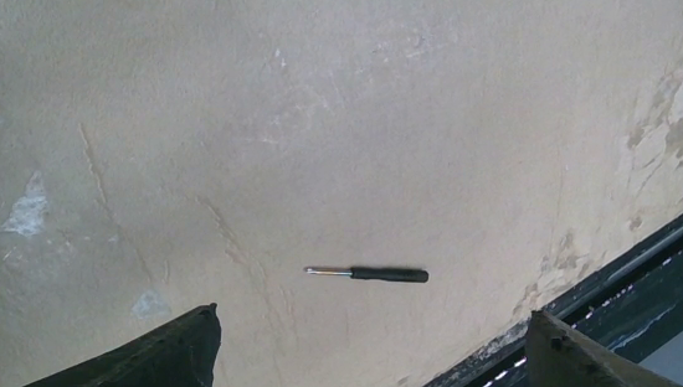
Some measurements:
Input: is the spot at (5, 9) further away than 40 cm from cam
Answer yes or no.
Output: No
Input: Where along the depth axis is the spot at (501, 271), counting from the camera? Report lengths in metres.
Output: Approximately 0.363 m
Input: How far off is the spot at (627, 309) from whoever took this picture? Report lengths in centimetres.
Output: Approximately 44.2 cm
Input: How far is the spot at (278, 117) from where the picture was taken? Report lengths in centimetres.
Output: Approximately 25.8 cm
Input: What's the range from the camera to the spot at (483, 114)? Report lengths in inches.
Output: Approximately 11.9 in
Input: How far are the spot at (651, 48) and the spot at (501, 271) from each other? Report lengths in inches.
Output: Approximately 6.9 in
